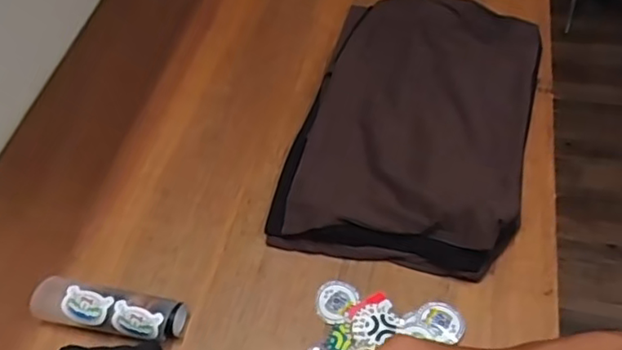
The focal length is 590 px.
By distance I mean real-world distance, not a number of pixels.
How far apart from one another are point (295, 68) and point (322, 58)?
0.06 meters

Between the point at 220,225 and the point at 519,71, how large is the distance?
1.834ft

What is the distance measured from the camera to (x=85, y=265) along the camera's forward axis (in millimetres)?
852

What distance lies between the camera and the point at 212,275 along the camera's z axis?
0.84m

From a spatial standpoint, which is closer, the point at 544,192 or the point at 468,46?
the point at 544,192

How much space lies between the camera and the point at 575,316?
1.51 m

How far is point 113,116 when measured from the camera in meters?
1.06

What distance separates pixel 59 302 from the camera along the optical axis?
0.80m

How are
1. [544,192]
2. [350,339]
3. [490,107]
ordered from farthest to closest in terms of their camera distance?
[490,107] → [544,192] → [350,339]

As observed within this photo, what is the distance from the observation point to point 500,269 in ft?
2.60

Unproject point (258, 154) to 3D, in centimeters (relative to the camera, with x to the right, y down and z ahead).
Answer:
(-8.4, -3.2, 95.7)

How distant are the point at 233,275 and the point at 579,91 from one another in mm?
1585

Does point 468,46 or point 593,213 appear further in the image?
point 593,213

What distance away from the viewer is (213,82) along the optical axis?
1.05 meters

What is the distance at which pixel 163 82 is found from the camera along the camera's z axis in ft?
3.57

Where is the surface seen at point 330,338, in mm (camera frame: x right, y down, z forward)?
(26, 211, 760)

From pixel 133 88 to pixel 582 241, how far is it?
1279 millimetres

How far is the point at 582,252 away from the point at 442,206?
3.400 ft

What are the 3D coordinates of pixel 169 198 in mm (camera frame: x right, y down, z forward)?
(-217, 36, 929)

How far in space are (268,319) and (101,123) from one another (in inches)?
18.99

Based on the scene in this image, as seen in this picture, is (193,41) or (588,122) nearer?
(193,41)

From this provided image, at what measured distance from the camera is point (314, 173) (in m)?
0.88

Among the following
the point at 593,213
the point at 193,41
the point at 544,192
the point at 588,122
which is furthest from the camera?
the point at 588,122
